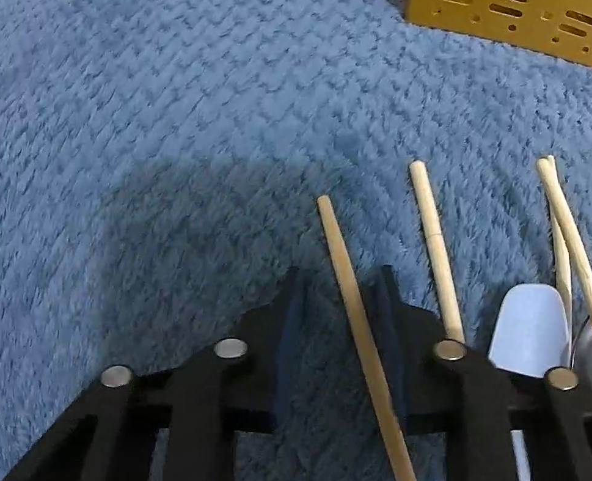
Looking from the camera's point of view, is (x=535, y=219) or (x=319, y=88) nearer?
(x=535, y=219)

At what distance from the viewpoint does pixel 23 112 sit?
0.174 metres

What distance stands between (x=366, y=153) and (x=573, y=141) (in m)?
0.107

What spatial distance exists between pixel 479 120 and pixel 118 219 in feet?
0.537

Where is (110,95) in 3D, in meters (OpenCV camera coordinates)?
(-0.100, -0.072, 0.171)

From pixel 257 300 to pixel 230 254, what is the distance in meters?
0.020

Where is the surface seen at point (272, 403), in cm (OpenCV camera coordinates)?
(-0.5, 3.3, 7.2)

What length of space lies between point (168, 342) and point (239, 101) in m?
0.107

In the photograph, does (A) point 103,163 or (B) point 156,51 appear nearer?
(A) point 103,163

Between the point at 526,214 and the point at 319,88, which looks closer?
the point at 526,214

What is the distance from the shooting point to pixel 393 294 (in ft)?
0.342

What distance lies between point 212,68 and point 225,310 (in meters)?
0.118

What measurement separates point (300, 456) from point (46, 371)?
0.104 m

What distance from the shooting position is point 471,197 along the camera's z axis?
13.7 cm

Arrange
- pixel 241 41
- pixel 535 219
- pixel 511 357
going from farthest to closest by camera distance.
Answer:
pixel 241 41 → pixel 535 219 → pixel 511 357

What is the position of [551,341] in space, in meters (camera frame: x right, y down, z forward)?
(0.086, 0.039, 0.106)

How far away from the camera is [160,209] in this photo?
5.69 inches

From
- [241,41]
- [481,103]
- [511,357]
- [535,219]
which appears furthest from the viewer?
[241,41]

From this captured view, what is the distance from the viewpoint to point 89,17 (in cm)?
20.2

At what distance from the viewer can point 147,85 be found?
0.170 meters

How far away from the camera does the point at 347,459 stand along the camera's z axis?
0.108 m

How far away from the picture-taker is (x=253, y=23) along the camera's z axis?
0.182 meters

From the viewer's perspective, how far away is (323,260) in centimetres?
13.3
